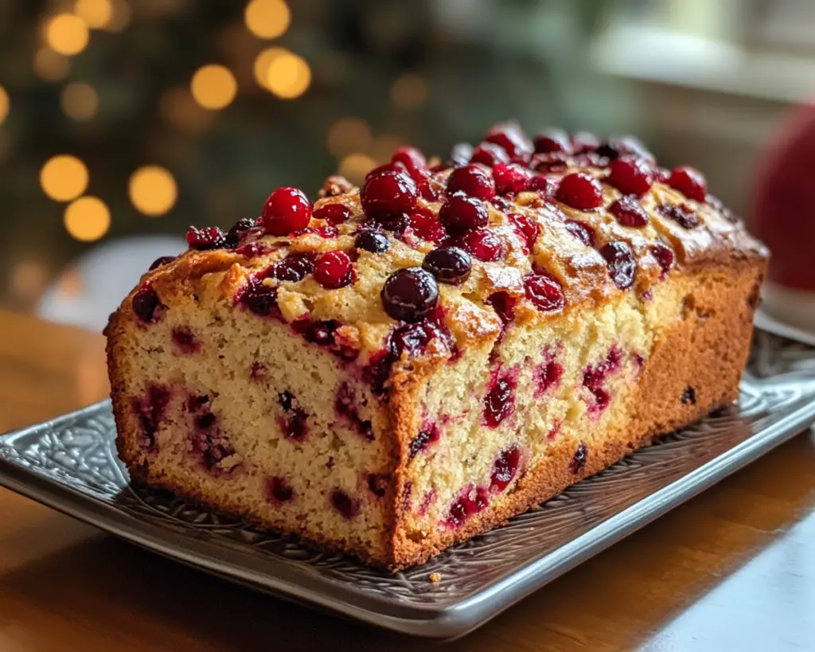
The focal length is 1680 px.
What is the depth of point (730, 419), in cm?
58.6
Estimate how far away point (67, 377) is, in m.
0.617
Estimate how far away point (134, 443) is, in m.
0.508
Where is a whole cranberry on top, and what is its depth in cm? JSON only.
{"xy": [286, 211], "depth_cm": 49.4}
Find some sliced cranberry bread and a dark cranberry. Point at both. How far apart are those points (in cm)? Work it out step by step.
Sliced cranberry bread: pixel (435, 339), depth ≈ 46.0 cm
Dark cranberry: pixel (410, 294), depth ≈ 45.8 cm
Difference across the image ≈ 1.4 cm
Depth difference = 46.0 - 45.8 = 0.2 cm
Total distance = √(difference across the image² + depth difference²) = √(1.4² + 0.2²) = 1.4 cm
